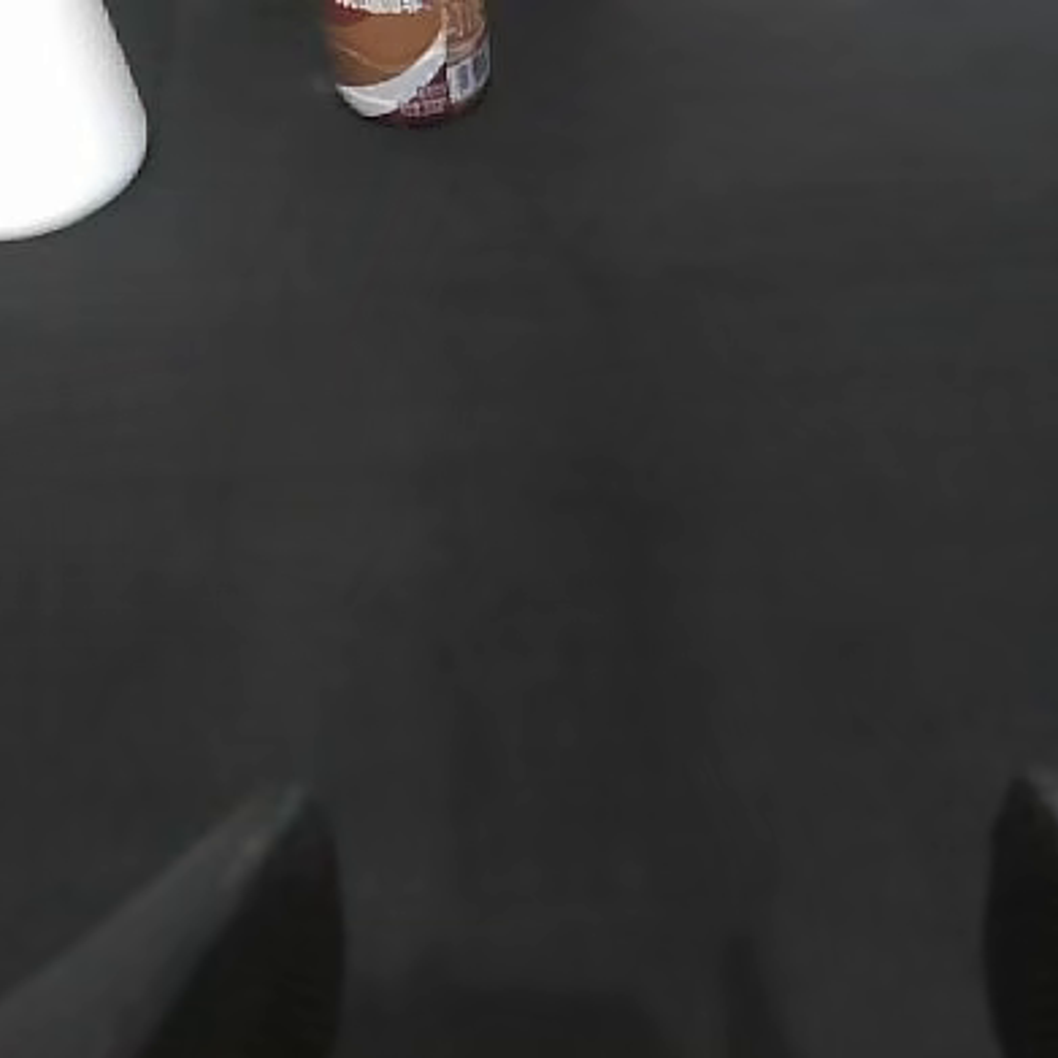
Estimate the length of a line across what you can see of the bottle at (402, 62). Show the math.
Physical span ≈ 3.5 cm
Endpoints: (334, 62), (488, 62)
Span in pixels = 488 − 334 = 154 px
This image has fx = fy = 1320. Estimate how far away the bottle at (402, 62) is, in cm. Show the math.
Distance = focal length × physical span / span in pixels = 1320 × 3.5 / 154 = 30.0 cm
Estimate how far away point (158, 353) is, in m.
0.265
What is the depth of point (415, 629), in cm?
22.7
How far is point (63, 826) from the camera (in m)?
0.202
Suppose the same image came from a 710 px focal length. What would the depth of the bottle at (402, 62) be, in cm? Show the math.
Distance = focal length × physical span / span in pixels = 710 × 3.5 / 154 = 16.1 cm
